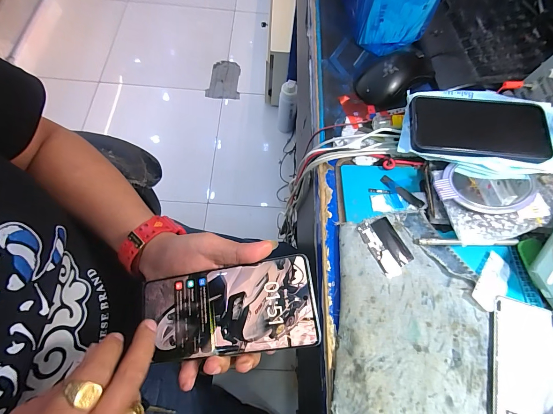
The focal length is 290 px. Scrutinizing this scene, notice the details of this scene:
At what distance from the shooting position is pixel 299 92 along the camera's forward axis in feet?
4.013

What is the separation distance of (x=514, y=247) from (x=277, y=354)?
88.0 centimetres

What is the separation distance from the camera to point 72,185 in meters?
0.330

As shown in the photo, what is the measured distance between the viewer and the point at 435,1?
1.377 ft

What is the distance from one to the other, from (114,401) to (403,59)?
51.0 centimetres

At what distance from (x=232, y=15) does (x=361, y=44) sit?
5.319 feet

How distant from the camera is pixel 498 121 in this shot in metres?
0.357

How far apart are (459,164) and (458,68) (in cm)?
19.6

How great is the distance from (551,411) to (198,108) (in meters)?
1.623

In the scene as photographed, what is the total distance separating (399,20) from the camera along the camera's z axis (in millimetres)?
442

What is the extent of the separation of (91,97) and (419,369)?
1795mm

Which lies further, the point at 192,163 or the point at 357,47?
the point at 192,163

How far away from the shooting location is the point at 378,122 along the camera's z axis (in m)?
0.404

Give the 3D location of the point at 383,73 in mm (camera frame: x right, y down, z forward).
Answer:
(154, -193, 413)

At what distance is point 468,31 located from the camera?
461mm

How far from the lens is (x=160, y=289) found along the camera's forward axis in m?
0.273

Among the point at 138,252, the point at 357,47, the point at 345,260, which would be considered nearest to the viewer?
the point at 138,252

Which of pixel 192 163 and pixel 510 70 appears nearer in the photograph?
pixel 510 70

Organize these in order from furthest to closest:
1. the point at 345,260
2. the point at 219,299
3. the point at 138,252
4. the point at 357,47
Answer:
the point at 357,47 → the point at 345,260 → the point at 138,252 → the point at 219,299

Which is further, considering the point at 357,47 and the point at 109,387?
the point at 357,47

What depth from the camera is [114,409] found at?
0.627 feet

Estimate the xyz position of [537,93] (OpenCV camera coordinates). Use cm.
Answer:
(36.8, -16.0, 40.2)

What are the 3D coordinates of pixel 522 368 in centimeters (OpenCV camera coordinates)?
(25.4, 16.6, 29.4)
